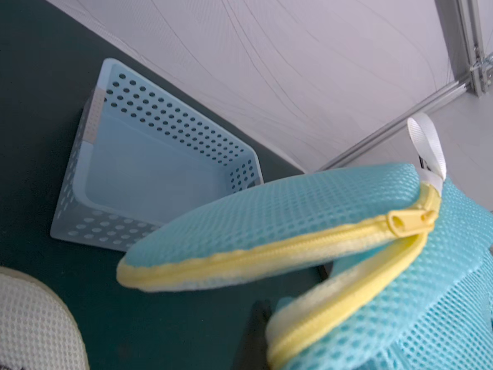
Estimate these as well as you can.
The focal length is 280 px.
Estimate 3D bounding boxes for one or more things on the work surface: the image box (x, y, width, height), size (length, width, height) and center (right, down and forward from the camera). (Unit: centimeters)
1. light blue plastic basket: [51, 58, 212, 193], [29.8, 21.0, 8.3], [-9.5, -1.1, 42.3] cm

